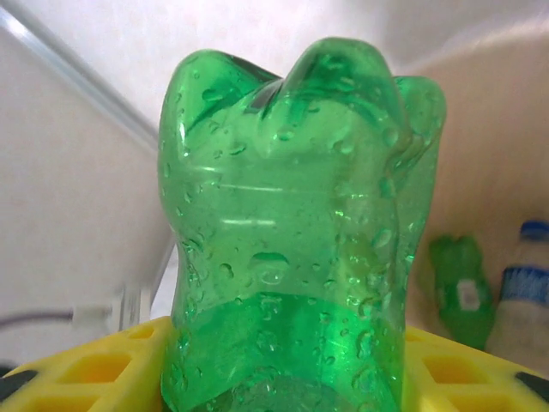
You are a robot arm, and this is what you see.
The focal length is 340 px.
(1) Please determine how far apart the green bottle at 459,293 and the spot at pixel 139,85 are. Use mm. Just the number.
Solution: 677
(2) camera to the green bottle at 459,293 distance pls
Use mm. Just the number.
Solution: 394
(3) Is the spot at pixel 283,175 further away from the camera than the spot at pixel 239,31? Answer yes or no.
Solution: no
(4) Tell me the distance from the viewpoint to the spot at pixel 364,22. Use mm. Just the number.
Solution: 460
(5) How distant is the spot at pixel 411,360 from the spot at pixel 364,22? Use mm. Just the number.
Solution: 494
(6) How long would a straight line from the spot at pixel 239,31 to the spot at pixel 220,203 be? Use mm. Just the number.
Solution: 536
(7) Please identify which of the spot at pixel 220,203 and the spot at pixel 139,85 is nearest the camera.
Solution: spot at pixel 220,203
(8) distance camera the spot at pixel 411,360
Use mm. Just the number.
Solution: 68
